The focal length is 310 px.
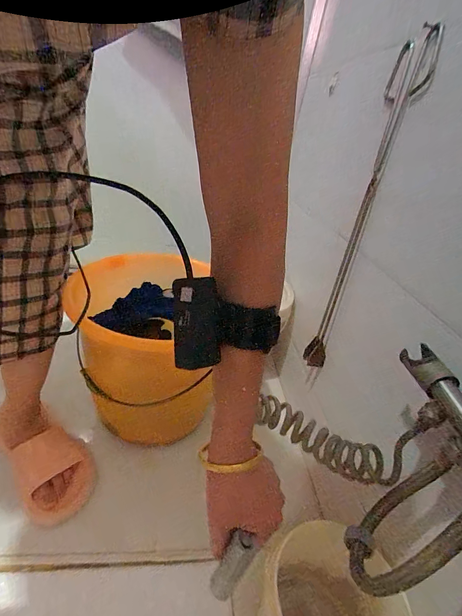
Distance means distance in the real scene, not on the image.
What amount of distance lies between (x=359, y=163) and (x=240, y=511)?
0.552m

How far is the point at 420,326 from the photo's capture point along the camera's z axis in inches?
16.21

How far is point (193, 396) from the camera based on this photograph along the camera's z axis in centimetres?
59.8

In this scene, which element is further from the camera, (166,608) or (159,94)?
(159,94)

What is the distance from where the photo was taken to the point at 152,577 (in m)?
0.471

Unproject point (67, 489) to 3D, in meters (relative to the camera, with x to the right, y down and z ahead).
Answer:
(-0.266, 0.295, 0.512)

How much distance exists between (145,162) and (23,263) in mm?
524

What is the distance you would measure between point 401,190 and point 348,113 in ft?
0.756

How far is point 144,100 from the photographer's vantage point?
2.533 feet

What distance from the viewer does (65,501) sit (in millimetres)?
501

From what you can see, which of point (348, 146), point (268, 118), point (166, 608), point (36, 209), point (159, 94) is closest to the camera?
point (268, 118)

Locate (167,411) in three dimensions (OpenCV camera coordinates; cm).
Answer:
(-12.3, 20.1, 60.9)

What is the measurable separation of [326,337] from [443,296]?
0.926 feet

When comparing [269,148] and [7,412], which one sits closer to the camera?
[269,148]

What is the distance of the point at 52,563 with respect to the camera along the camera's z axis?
1.483 feet

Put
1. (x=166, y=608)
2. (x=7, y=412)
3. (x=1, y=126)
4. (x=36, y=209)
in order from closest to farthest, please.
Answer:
1. (x=1, y=126)
2. (x=36, y=209)
3. (x=166, y=608)
4. (x=7, y=412)

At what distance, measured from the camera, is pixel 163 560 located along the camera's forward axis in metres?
0.488

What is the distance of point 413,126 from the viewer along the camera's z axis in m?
0.421

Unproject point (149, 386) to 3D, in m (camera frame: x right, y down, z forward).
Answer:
(-0.131, 0.127, 0.509)

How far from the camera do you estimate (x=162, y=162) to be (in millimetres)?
817

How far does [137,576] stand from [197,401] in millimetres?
268

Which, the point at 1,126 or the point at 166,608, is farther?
the point at 166,608

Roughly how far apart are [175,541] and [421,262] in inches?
21.97
